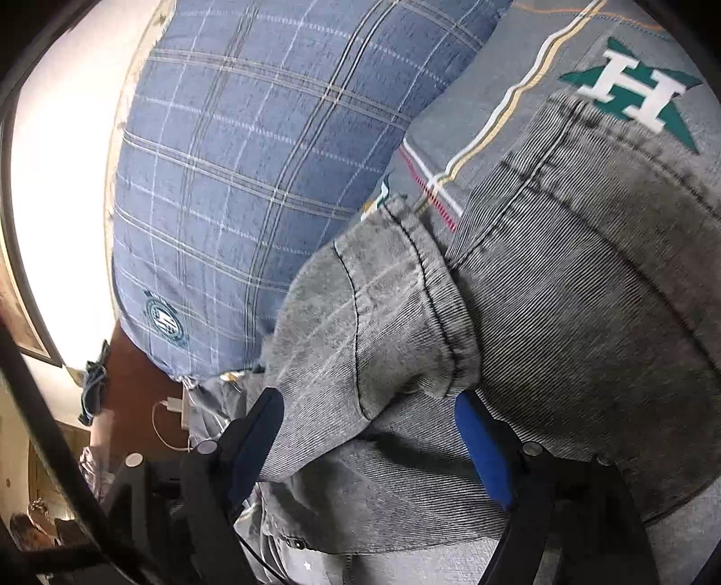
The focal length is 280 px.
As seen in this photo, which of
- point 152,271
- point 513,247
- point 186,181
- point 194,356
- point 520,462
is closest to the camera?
point 520,462

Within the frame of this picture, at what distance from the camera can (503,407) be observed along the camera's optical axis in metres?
0.117

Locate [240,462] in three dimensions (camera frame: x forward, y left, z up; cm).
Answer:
(7.1, 3.8, -4.6)

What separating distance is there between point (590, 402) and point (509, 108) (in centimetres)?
18.8

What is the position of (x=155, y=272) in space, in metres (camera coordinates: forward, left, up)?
(0.443, 0.426, 0.088)

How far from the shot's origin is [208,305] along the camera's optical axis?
19.05 inches

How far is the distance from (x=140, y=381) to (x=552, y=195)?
3.430 feet

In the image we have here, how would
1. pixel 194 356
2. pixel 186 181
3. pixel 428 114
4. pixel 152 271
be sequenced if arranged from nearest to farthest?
pixel 428 114 < pixel 186 181 < pixel 152 271 < pixel 194 356

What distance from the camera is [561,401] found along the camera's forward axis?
9.4 centimetres

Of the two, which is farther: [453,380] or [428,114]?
[428,114]

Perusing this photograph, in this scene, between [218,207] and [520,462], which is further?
[218,207]

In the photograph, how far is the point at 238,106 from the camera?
0.254 meters

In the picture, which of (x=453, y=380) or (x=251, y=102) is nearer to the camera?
(x=453, y=380)

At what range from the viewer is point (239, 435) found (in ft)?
0.261

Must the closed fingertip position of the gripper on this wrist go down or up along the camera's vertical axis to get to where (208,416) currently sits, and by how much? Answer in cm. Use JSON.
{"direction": "down", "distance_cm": 21.9}

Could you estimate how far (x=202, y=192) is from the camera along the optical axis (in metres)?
0.337

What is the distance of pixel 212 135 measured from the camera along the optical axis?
0.280 metres

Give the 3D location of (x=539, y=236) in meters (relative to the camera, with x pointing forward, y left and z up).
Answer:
(0.116, -0.088, 0.040)

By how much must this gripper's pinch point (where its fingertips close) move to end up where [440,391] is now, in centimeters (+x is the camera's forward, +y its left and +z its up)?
(1.8, -4.1, -0.7)

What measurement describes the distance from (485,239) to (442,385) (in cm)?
8.6

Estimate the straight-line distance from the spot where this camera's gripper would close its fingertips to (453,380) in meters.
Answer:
0.049

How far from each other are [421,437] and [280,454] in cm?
10.2

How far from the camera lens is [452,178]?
179 mm

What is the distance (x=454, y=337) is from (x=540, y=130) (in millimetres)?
138

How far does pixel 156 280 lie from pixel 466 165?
0.585 m

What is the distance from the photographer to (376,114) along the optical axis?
27.0cm

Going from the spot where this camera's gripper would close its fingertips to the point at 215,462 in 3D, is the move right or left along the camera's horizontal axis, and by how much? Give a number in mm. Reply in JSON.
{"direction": "left", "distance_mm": 46}
